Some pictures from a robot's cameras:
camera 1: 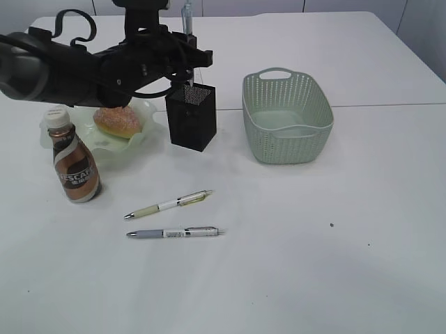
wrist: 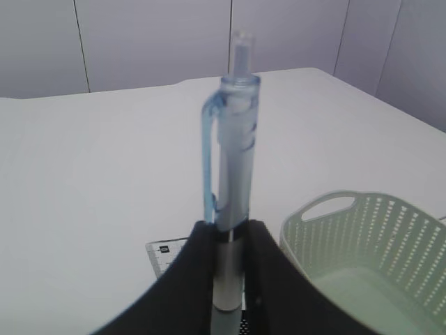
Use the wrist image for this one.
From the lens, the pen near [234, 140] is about 4.0 in away.
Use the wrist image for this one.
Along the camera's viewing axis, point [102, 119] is 25.3 in out.
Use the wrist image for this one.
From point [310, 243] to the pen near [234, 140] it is 10.7 in.
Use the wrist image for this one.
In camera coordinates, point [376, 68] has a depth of 38.3 in.
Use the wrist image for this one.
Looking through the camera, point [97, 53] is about 33.9 in away.
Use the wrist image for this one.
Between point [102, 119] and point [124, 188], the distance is 8.8 in.
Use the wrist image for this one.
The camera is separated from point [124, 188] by 18.6 in.
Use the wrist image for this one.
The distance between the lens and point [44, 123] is 24.4 in.
